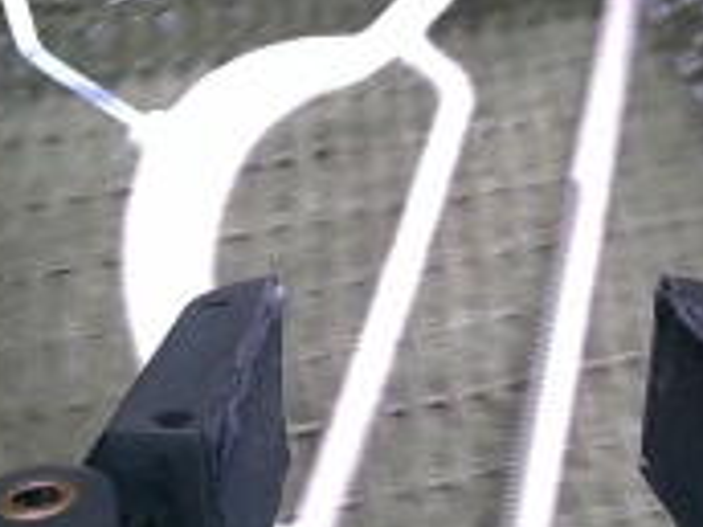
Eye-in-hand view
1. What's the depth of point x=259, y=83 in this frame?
13.1 inches.
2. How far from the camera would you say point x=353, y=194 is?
11.9 inches.
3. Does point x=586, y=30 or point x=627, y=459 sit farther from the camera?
Point x=586, y=30.
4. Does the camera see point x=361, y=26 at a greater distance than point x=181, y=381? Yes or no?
Yes.
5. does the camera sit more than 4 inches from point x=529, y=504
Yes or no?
Yes.
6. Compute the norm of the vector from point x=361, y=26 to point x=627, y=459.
7.6 inches.
